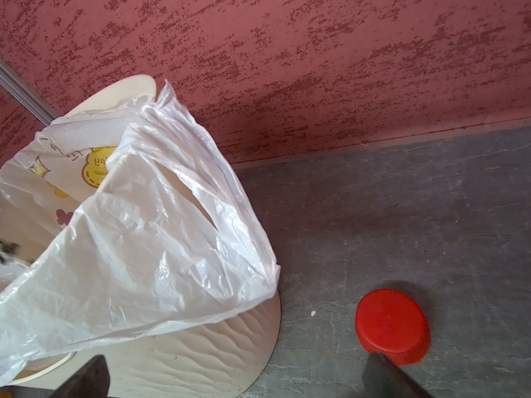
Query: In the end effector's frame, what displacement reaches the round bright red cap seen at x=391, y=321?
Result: 16.2 cm to the right, 12.0 cm down, 14.2 cm forward
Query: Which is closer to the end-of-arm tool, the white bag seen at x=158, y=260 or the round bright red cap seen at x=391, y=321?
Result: The white bag
